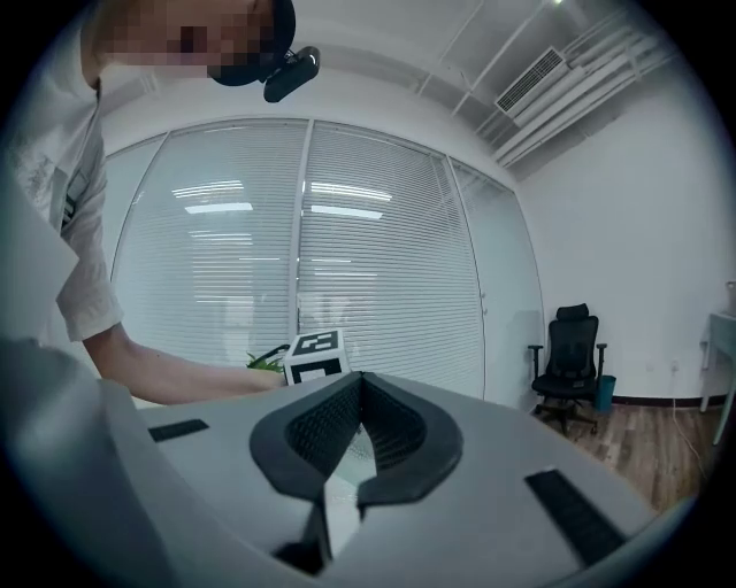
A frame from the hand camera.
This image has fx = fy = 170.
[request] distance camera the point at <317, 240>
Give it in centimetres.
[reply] Approximately 77.7 centimetres
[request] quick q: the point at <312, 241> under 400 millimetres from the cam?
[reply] No
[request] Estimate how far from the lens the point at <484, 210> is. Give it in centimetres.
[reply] Approximately 121.3 centimetres
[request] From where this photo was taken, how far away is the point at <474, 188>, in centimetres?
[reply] Approximately 122.6 centimetres
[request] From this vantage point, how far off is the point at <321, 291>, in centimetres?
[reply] Approximately 74.7 centimetres
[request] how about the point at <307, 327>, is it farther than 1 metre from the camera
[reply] No
